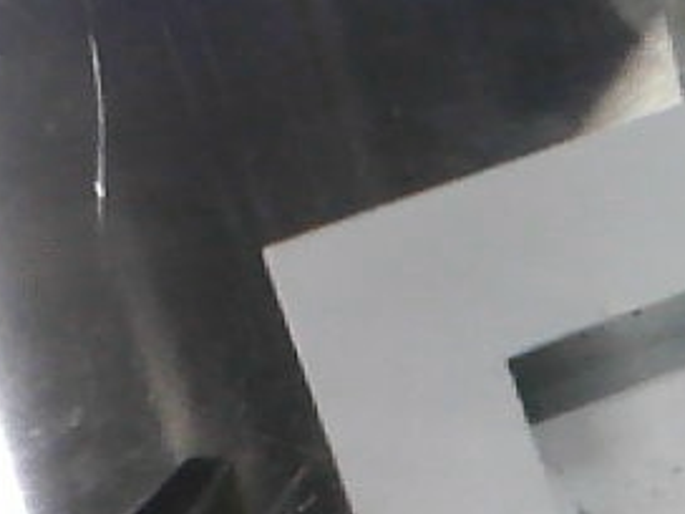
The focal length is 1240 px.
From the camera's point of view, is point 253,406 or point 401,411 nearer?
point 401,411

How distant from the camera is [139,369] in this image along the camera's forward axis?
0.695 feet

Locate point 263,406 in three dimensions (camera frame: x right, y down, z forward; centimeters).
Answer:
(-1.3, 2.5, 21.0)

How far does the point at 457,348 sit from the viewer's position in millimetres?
132

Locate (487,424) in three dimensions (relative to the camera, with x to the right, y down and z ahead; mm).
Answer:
(15, 18, 130)

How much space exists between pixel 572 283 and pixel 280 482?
91mm

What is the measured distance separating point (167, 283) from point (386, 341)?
0.290 ft

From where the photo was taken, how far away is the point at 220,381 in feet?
0.693

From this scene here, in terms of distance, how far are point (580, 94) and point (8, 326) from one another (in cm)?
10.5

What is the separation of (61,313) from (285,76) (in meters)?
0.055

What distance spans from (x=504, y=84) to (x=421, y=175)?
22 mm

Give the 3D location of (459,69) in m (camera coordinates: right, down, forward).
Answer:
(0.021, -0.033, 0.220)

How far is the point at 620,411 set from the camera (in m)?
0.143

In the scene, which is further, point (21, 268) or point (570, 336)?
point (21, 268)

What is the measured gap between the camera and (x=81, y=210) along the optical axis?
21.6 cm

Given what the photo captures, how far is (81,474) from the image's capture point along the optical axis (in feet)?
0.687

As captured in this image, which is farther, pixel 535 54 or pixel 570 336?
pixel 535 54

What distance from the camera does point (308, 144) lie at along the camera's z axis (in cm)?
21.8

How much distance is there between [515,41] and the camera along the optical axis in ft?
0.723

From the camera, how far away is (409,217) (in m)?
0.134
